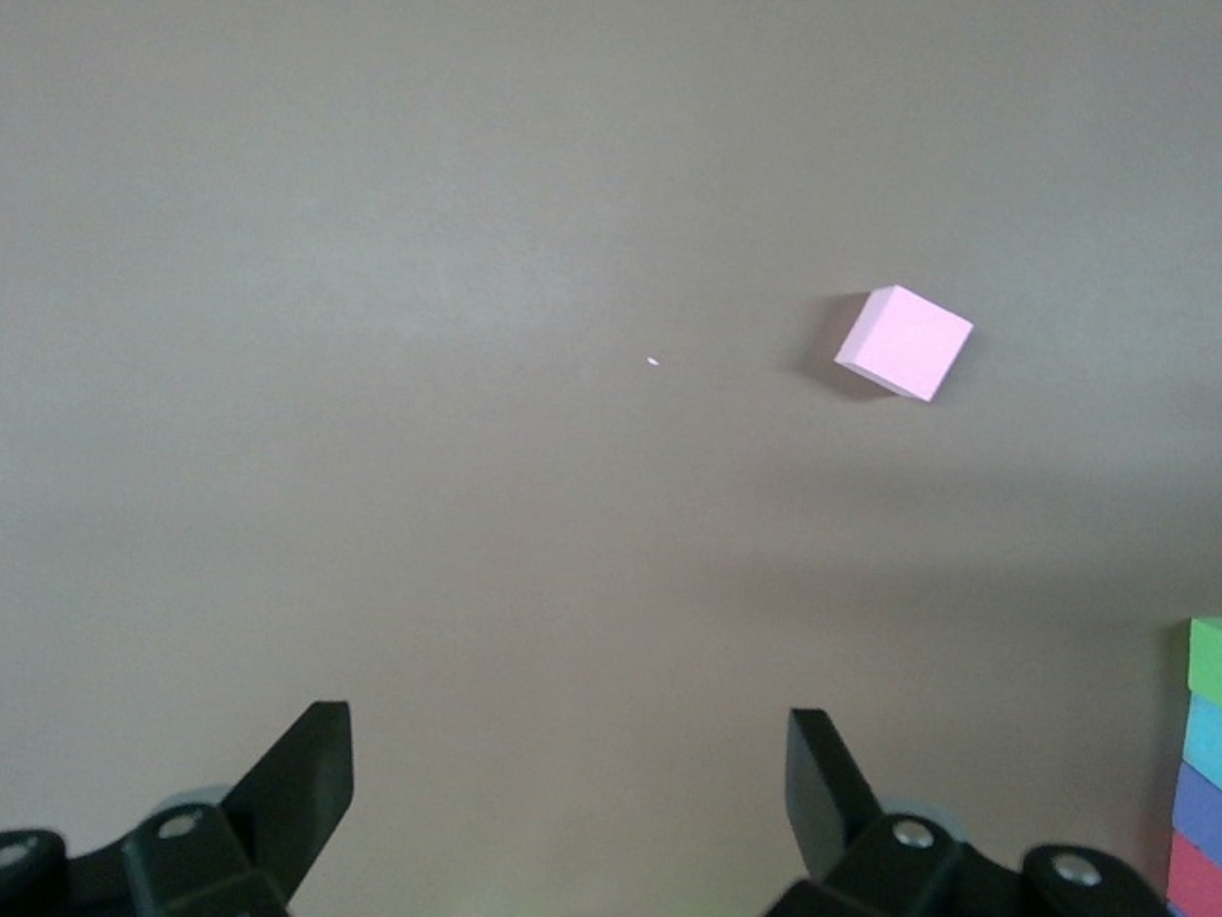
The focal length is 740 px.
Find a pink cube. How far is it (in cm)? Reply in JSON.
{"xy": [905, 342], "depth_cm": 50.6}
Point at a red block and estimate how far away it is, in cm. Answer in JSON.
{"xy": [1194, 883], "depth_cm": 58.7}
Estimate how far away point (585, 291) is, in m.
0.581
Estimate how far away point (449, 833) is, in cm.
65.8
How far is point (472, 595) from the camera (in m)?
0.624
